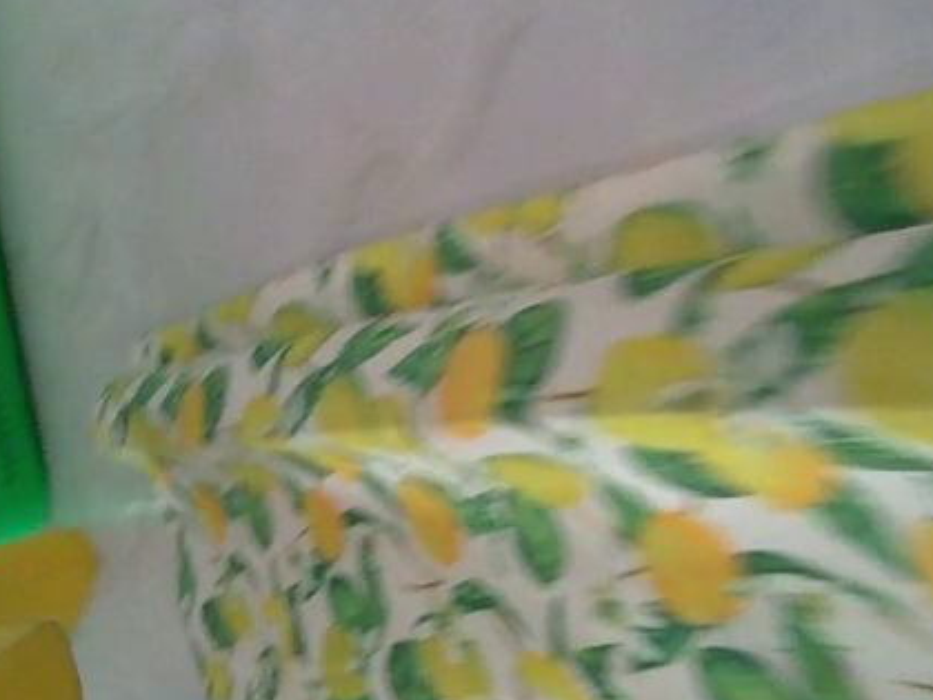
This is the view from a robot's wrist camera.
Should the lemon-print skirt at pixel x=600, y=503 be moved right in order to line up with the stationary gripper? Return a boolean. False
Along the gripper's pointing axis, does a displacement of 4 cm bring the fingertips beyond the plane level with the lemon-print skirt at pixel x=600, y=503? Return a boolean. False
